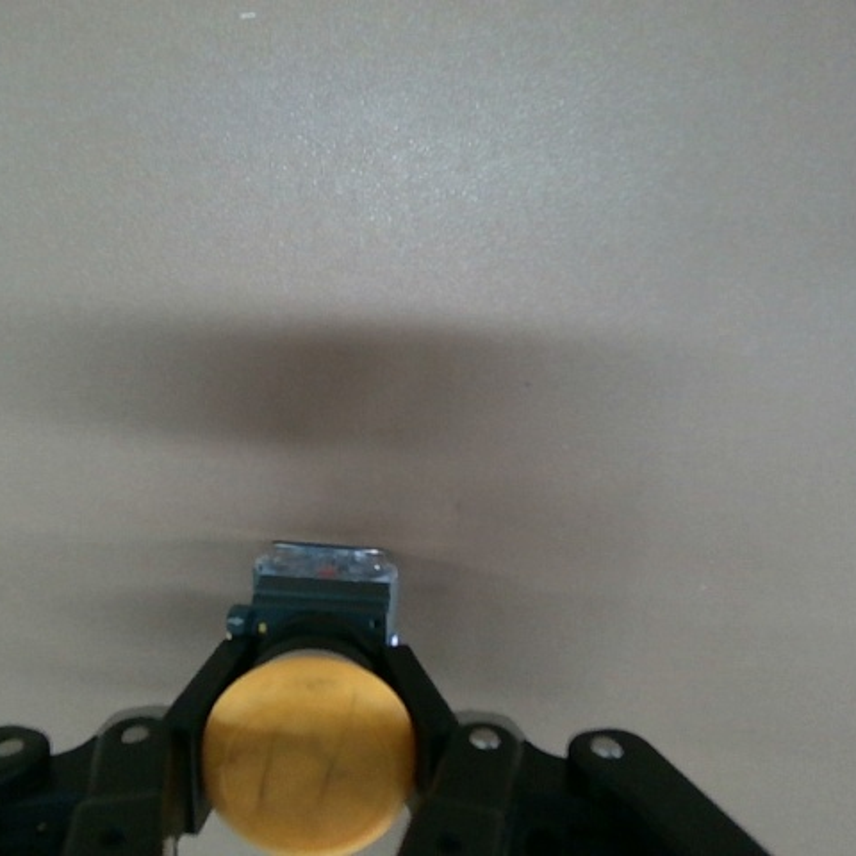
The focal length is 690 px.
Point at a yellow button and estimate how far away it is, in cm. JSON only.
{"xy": [309, 739], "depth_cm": 12.3}
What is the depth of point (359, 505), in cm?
18.9
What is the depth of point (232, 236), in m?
0.174
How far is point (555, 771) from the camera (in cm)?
11.4
